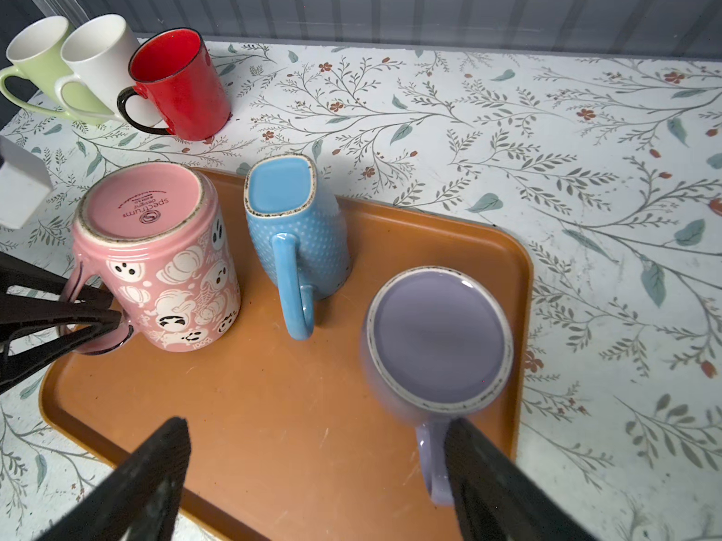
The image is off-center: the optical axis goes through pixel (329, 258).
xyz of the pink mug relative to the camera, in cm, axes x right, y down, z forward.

(-9.2, 1.1, 20.0)

